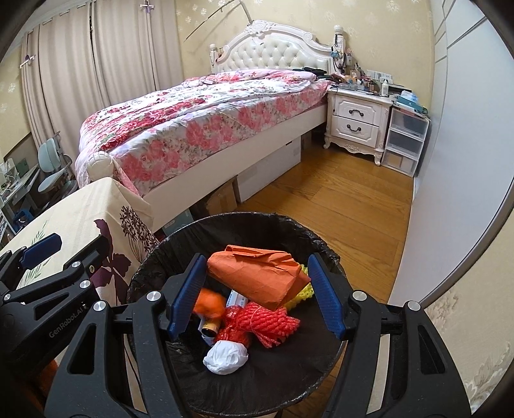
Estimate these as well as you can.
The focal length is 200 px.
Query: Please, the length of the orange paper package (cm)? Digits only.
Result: 4.8
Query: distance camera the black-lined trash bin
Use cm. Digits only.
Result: 24.9
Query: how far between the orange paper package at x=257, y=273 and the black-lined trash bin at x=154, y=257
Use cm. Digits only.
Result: 21.0
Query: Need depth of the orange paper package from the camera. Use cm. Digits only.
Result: 10.2
